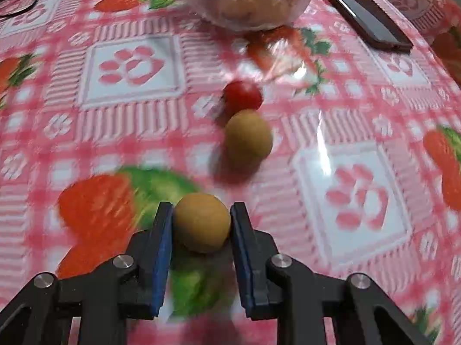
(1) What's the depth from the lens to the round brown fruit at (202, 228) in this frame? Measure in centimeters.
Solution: Roughly 9.9 centimeters.
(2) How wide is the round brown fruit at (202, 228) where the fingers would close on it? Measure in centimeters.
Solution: Maybe 2.3 centimeters.
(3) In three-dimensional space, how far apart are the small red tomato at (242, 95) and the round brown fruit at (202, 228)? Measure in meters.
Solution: It's about 0.079 meters.
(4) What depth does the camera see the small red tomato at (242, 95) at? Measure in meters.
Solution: 0.146 meters, roughly.
